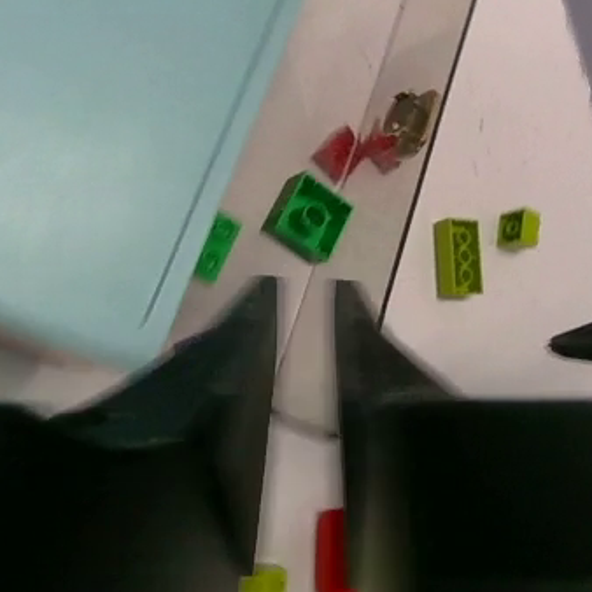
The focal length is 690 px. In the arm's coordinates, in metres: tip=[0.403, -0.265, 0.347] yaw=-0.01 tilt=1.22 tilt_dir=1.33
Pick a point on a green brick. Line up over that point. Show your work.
Green brick: at (305, 219)
Spot straight below the gripper: (166, 330)
Offset right in the picture ≈ 0.078 m
Offset up in the picture ≈ 0.061 m
Picture right, in the arm's axes = (cos(yaw), sin(yaw)) = (cos(-0.01), sin(-0.01)) = (1.000, -0.010)
Picture up, in the arm's axes = (-sin(yaw), cos(yaw)) = (0.010, 1.000)
Move = offset right × picture right + offset up × picture up = 0.078 × (1.000, -0.010) + 0.061 × (0.010, 1.000) = (0.079, 0.060) m
Target = tip + move = (0.403, -0.265) + (0.079, 0.060) = (0.482, -0.205) m
Length of the move = √(0.079² + 0.060²) = 0.099 m
Lined up already (within 0.02 m)? 0.099 ≥ 0.02, so no
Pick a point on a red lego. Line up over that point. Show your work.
Red lego: at (330, 573)
Spot straight below the gripper: (166, 330)
Offset right in the picture ≈ 0.200 m
Offset up in the picture ≈ -0.136 m
Picture right, in the arm's axes = (cos(yaw), sin(yaw)) = (cos(-0.01), sin(-0.01)) = (1.000, -0.010)
Picture up, in the arm's axes = (-sin(yaw), cos(yaw)) = (0.010, 1.000)
Move = offset right × picture right + offset up × picture up = 0.200 × (1.000, -0.010) + (-0.136) × (0.010, 1.000) = (0.199, -0.138) m
Target = tip + move = (0.403, -0.265) + (0.199, -0.138) = (0.602, -0.403) m
Length of the move = √(0.199² + (-0.138)²) = 0.242 m
Lined up already (within 0.02 m)? 0.242 ≥ 0.02, so no
